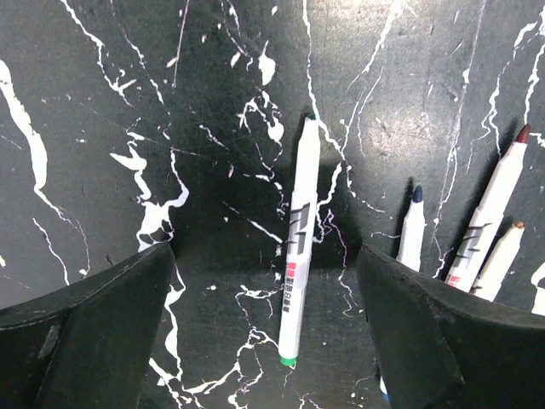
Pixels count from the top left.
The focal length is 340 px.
The green cap at 284,361: which way does the red-tipped pen at 524,132 have to move to get there, right or left?
Left

Quick one: in the image, is the red-tipped pen at 524,132 down or up from the green cap at 284,361?
Up

Against the green cap at 284,361, is the red-tipped pen at 524,132 farther from or nearer to the camera? Reply farther or closer.
Closer

